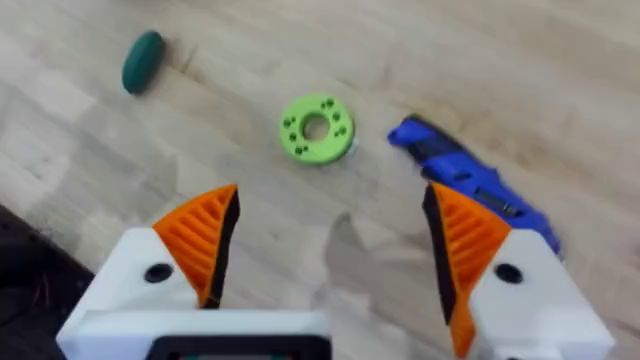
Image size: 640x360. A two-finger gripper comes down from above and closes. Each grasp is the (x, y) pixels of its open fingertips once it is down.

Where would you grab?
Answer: [[282, 156], [316, 132]]

